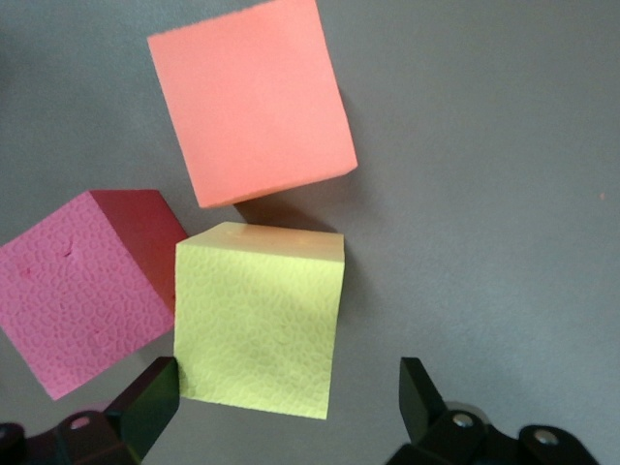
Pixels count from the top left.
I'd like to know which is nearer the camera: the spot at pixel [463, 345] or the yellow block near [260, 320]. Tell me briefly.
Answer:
the yellow block near [260, 320]
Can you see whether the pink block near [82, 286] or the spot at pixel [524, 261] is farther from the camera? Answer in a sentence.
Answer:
That would be the spot at pixel [524, 261].
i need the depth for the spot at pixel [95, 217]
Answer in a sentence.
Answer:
The spot at pixel [95, 217] sits about 0.135m away.
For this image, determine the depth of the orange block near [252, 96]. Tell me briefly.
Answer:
Looks like 0.130m.
